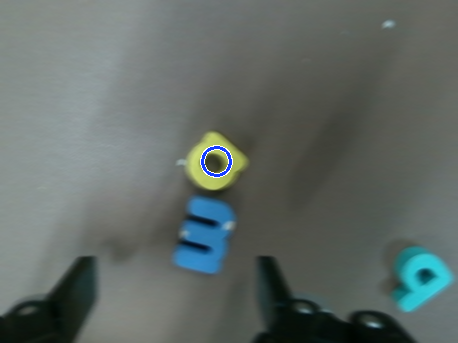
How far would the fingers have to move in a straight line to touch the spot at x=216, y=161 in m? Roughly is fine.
0.06 m

